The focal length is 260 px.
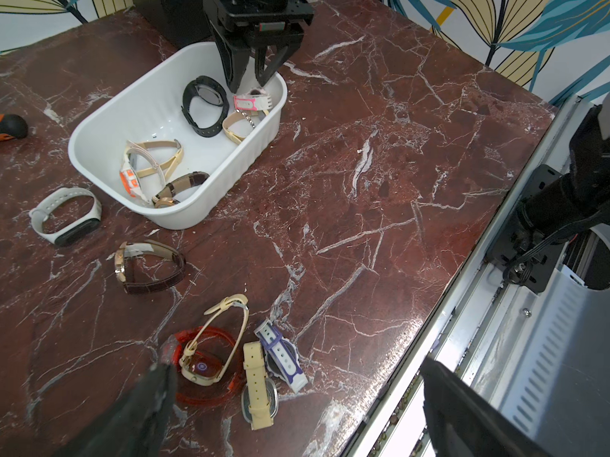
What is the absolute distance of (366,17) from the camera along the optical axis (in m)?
0.540

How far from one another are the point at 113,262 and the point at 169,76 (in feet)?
0.785

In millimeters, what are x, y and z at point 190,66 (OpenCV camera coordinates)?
(-164, -217, 357)

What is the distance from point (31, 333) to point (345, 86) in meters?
0.517

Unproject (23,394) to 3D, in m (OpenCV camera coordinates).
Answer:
(-0.260, 0.143, 0.227)

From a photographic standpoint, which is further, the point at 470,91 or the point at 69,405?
the point at 470,91

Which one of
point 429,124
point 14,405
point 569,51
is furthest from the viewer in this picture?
point 569,51

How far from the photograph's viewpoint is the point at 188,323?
0.269 meters

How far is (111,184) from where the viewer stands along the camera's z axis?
309 millimetres

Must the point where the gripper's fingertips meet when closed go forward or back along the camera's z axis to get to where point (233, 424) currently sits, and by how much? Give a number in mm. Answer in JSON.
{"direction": "forward", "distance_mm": 144}

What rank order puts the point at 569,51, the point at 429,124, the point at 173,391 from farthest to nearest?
the point at 569,51
the point at 429,124
the point at 173,391

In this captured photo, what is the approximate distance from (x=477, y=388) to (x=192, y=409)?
0.945 feet

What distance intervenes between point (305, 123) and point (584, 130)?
12.70 inches

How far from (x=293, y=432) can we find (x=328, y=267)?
157 mm

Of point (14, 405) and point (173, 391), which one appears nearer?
point (173, 391)

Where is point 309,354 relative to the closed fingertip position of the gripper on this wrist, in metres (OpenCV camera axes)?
(0.007, 0.074, 0.174)

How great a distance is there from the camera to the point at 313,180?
360 mm

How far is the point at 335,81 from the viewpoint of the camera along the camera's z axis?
448mm

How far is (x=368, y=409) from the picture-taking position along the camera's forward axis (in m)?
0.256

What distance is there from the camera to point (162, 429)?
85 millimetres

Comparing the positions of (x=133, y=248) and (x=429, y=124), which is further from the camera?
(x=429, y=124)

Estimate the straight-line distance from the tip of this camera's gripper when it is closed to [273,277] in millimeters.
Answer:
206

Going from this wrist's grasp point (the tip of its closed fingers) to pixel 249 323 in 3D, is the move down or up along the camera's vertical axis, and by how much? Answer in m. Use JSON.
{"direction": "down", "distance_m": 0.046}

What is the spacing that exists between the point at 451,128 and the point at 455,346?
1.058 feet

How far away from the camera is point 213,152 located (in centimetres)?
35.6

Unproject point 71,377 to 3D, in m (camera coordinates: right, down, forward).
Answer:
(-0.223, 0.133, 0.237)

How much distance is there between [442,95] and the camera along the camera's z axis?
0.463 metres
